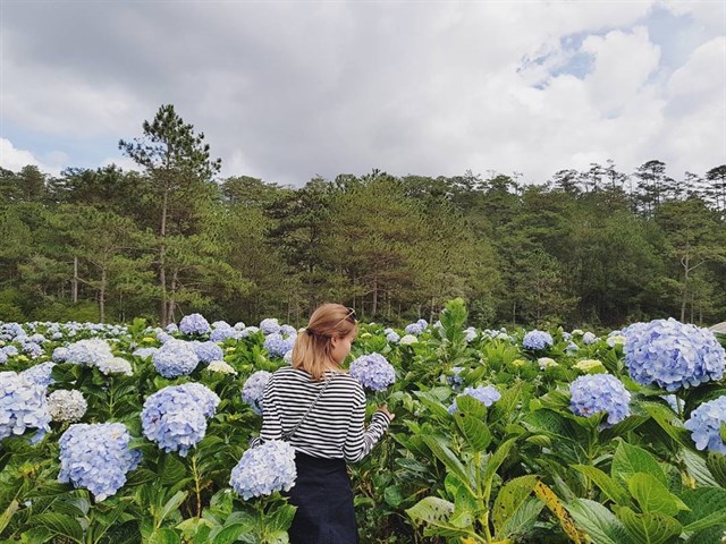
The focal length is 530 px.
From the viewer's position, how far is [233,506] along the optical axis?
1.53 m

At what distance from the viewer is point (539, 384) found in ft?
8.71

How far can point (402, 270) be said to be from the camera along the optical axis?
71.7 feet

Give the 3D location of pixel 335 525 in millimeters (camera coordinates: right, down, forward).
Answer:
(-100, 913, 1898)

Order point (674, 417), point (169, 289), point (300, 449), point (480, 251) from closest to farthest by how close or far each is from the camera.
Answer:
point (674, 417)
point (300, 449)
point (169, 289)
point (480, 251)

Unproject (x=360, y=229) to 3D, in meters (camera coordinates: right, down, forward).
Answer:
(-0.12, -1.77, 21.88)

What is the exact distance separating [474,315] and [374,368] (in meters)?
27.7

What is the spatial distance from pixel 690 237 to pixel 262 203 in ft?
81.7

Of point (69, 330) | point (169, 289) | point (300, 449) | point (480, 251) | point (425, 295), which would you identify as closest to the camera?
point (300, 449)

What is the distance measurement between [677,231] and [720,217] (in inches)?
375

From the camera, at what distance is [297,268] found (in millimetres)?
24453

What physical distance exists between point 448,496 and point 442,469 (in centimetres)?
29

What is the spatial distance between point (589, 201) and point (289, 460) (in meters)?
48.5

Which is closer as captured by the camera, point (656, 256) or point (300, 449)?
point (300, 449)

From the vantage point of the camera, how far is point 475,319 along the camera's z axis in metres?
29.1

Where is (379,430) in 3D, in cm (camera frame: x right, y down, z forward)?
(6, 62, 206)

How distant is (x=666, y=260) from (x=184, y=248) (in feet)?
97.8

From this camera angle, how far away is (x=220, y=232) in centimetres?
2075

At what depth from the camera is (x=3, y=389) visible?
55.0 inches

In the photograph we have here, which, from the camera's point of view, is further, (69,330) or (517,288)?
(517,288)

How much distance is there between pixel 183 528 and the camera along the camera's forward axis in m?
1.54

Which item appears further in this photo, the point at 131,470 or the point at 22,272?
the point at 22,272

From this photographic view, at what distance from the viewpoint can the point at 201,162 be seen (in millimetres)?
18062
